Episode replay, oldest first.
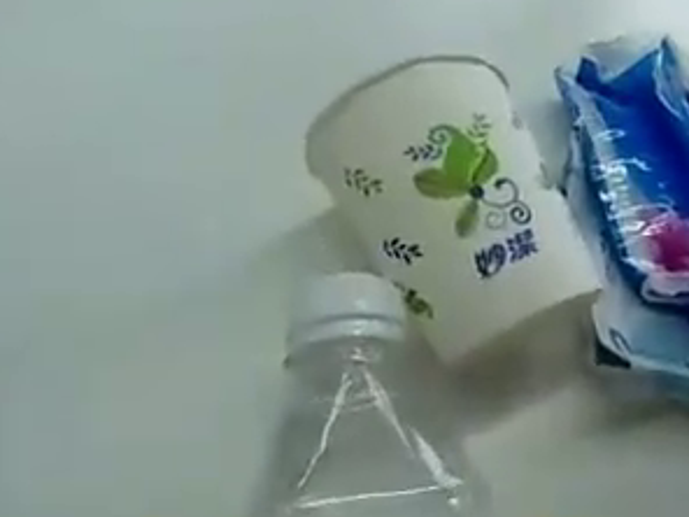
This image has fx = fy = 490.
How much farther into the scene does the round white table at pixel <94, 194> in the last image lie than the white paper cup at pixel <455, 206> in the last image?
2.8 in

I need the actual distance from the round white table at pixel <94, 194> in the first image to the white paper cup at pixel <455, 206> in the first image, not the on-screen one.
6.0 in

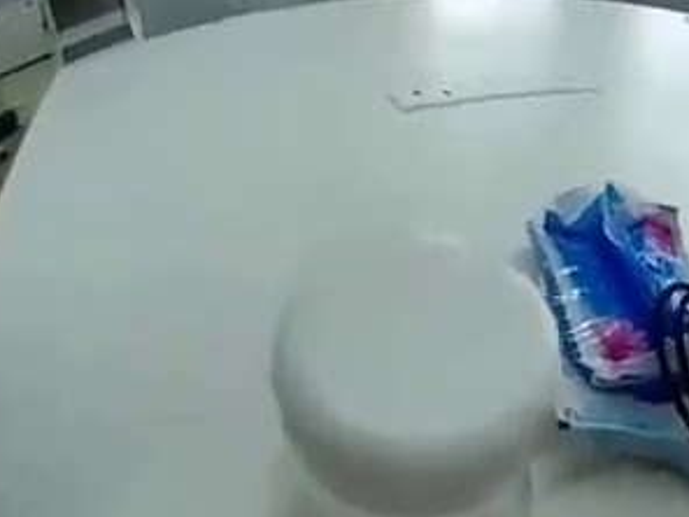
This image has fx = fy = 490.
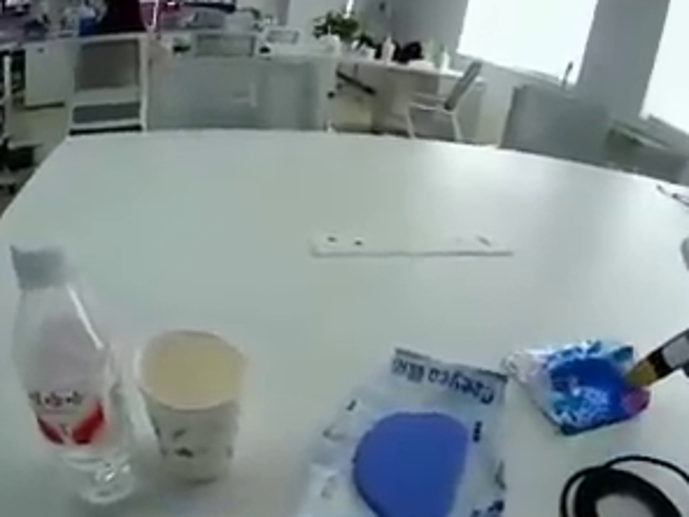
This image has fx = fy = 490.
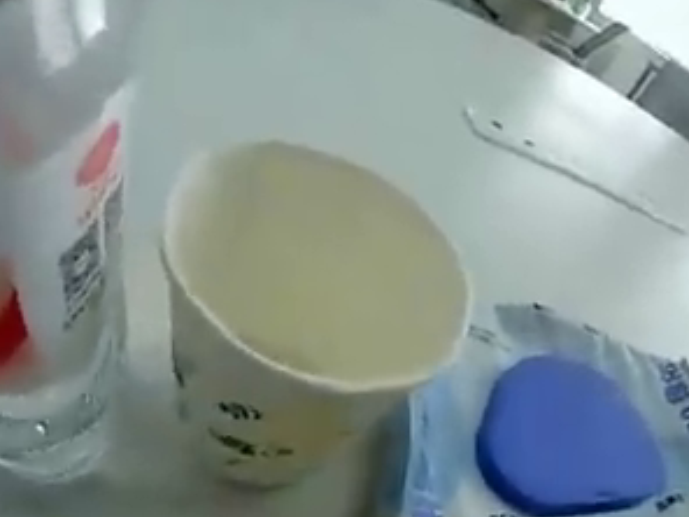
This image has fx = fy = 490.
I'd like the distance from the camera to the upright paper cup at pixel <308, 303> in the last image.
5.6 in

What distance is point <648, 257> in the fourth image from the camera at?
15.0 in

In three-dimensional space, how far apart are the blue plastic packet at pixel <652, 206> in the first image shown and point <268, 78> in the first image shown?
7.3 in

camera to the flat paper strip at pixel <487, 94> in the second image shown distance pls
21.0 in

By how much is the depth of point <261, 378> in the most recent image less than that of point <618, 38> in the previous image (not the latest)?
101.9 in

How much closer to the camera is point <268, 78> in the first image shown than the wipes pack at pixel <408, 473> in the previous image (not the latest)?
3.1 in

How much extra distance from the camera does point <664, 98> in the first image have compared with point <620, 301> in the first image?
1.2 in

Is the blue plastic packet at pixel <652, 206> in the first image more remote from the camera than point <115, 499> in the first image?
yes

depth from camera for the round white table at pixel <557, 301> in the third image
23.1 in

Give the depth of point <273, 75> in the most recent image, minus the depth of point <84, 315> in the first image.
7.7 in

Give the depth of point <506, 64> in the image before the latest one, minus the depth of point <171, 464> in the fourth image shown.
152.3 in

